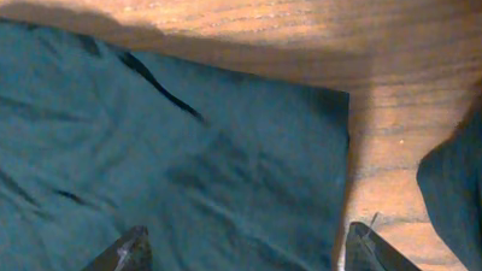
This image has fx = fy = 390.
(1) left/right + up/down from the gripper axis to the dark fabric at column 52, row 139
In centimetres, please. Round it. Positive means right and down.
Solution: (-12, 4)
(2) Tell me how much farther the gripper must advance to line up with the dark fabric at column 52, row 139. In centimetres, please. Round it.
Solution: 13
